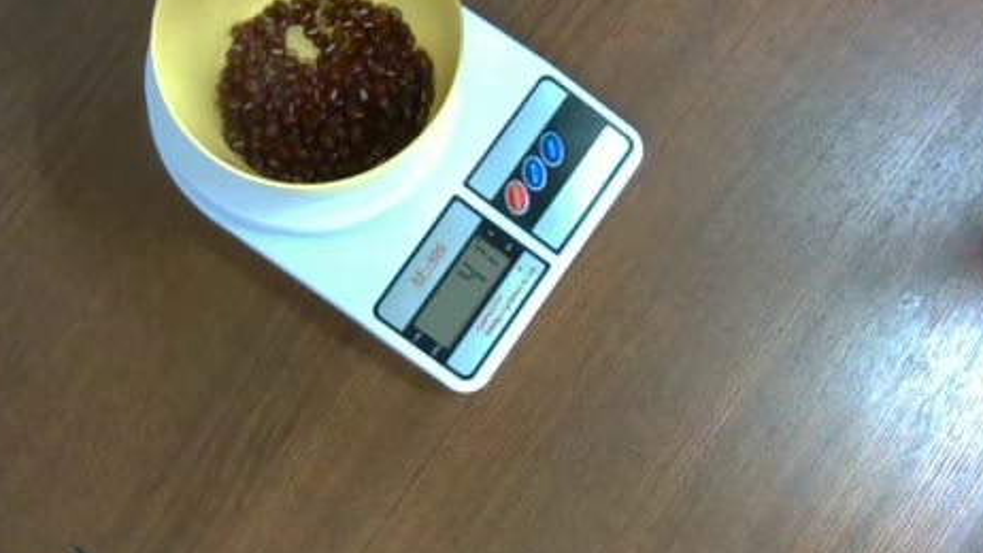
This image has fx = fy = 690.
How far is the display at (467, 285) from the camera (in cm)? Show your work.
Physical size ≈ 5.1 cm
Endpoints: (432, 336), (495, 245)
Size in the image = sqrt((495 - 432)^2 + (336 - 245)^2) = 111 px
Distance = focal length * physical size / size in the image = 690 * 5.1 / 111 = 31.7 cm
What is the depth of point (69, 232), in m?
0.34
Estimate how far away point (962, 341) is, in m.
0.34
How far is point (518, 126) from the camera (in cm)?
32.3
